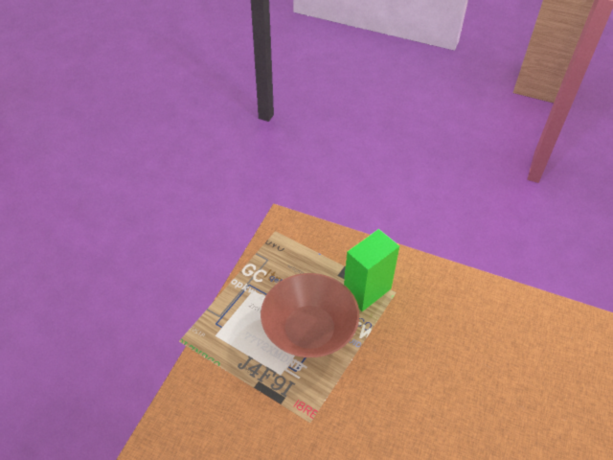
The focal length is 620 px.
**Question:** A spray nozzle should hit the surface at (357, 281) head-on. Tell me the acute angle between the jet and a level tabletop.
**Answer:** 0°

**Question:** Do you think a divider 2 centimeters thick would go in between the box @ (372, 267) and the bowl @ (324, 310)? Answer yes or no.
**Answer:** No

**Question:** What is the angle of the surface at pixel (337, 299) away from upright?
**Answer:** 40°

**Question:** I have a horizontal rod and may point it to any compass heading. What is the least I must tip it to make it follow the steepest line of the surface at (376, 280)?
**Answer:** 90°

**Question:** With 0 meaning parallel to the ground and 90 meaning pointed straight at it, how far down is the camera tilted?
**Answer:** 50°

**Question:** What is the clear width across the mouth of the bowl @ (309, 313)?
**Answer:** 15 centimeters

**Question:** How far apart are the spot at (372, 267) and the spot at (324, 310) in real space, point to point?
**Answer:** 13 centimeters

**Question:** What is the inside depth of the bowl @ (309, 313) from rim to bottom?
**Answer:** 4 centimeters

